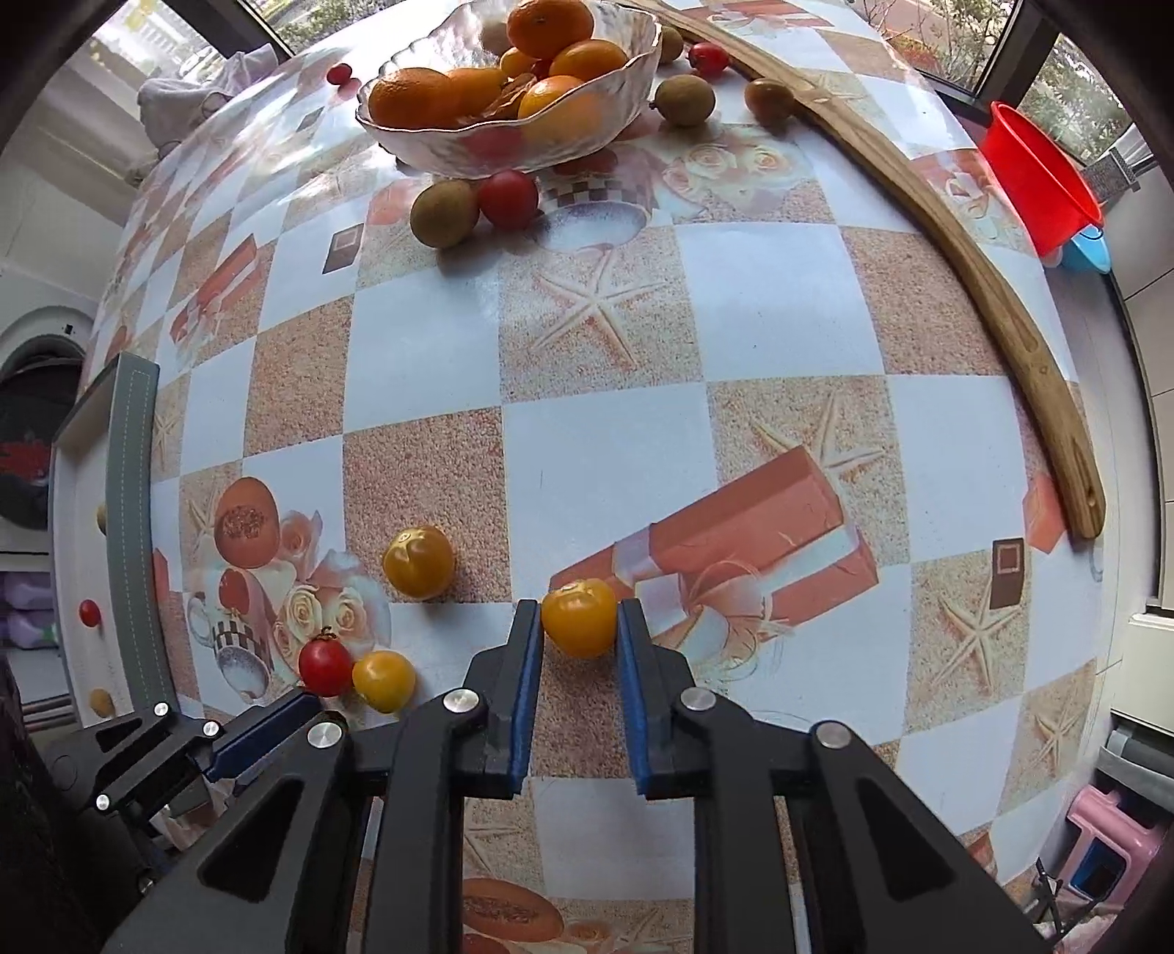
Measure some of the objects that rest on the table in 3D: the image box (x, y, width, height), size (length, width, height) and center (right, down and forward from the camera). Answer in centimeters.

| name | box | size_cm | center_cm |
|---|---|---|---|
| brown kiwi fruit | [409, 180, 71, 70] | [2.7, 2.1, 2.5] | [-5.2, -9.9, 14.8] |

